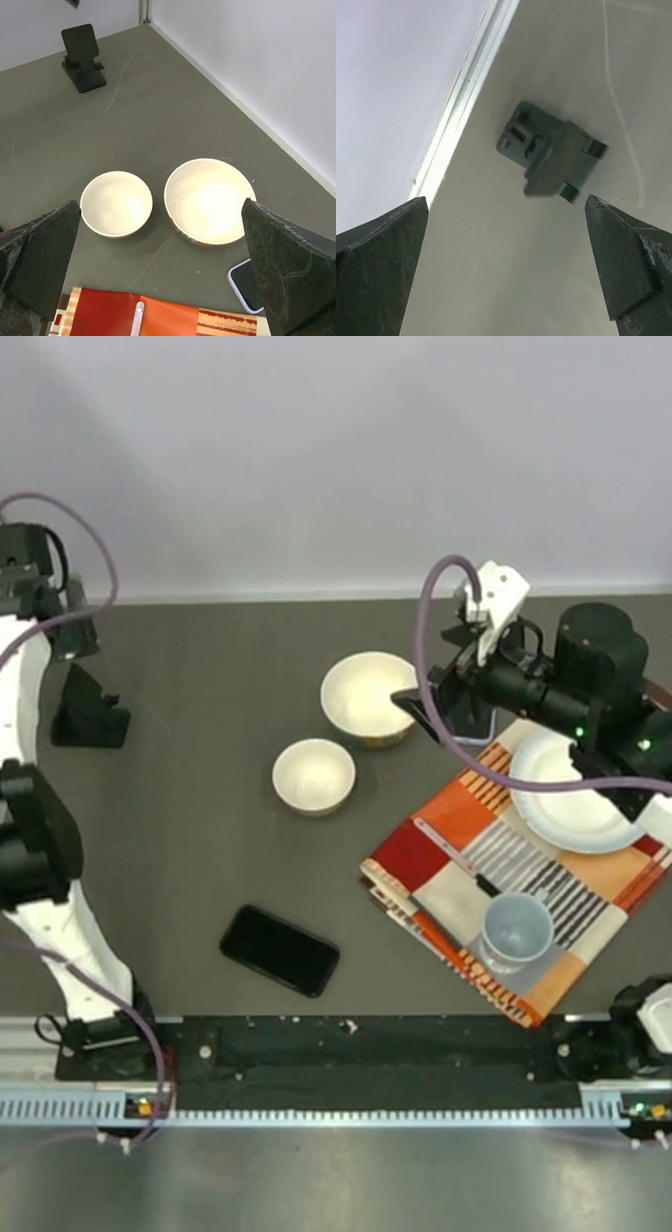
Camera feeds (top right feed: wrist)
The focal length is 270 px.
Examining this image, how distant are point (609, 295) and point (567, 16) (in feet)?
1.00

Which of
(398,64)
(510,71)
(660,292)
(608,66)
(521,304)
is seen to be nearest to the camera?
(660,292)

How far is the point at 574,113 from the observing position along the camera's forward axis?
323 mm

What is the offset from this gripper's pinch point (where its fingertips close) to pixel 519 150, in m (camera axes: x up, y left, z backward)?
(0.040, -0.018, -0.172)

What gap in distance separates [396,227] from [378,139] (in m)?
0.22

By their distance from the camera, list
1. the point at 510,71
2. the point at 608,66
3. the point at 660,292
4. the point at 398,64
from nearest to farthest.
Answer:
the point at 660,292 < the point at 398,64 < the point at 608,66 < the point at 510,71

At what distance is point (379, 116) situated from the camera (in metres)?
0.28

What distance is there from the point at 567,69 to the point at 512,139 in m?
0.10

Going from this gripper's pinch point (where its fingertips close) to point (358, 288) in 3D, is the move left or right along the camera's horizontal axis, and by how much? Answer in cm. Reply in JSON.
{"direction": "left", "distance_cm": 4.5}

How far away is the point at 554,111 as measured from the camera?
0.33m

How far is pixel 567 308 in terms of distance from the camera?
0.35 m

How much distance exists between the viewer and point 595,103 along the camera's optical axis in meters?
0.32

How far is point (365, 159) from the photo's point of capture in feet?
0.97

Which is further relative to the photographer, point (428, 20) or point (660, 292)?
point (428, 20)

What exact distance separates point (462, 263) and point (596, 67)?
0.999 ft

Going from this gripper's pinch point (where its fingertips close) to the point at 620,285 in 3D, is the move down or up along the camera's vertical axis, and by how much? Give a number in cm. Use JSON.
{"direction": "down", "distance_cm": 2.5}

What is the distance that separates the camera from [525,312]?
36.6 centimetres

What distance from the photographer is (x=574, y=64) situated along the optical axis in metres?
0.32

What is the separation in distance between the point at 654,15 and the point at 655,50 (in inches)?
1.45

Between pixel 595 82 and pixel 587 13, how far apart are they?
78 mm

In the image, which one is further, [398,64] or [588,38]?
[588,38]

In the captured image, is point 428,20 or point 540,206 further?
point 540,206

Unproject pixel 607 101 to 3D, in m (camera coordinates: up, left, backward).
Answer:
(0.076, -0.119, -0.313)

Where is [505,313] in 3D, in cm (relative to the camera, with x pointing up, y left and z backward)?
(-20.0, -0.1, -37.3)

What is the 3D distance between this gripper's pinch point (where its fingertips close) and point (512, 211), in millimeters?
209

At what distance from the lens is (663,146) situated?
0.999 feet

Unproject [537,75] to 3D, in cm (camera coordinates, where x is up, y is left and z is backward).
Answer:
(11.1, -4.0, -32.8)
